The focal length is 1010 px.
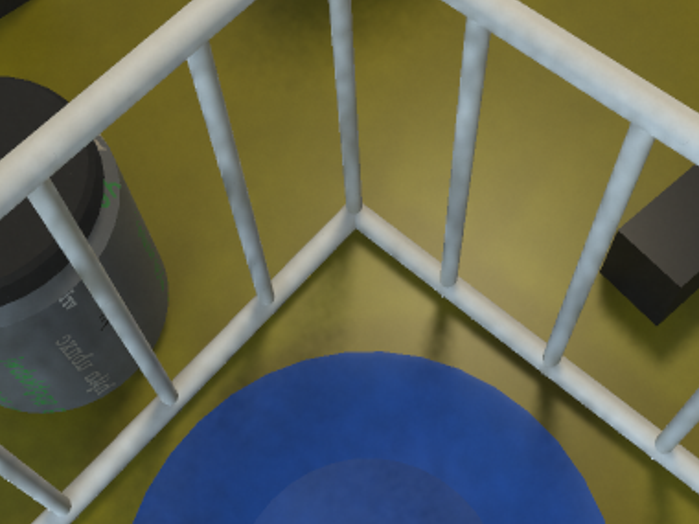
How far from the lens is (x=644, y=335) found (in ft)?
1.34

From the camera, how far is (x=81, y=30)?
0.48 meters

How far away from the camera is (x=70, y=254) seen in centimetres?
27.1

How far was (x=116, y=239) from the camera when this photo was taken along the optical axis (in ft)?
1.12

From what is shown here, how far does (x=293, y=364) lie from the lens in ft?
1.29

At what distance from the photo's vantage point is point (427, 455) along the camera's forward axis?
1.270 ft
